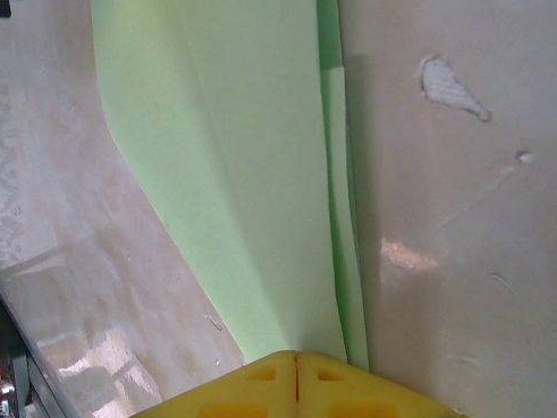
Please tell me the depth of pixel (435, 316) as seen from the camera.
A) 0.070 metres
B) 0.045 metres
A)
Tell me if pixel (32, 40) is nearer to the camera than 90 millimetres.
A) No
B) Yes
A)
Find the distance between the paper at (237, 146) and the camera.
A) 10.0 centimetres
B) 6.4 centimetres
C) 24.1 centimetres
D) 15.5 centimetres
A)
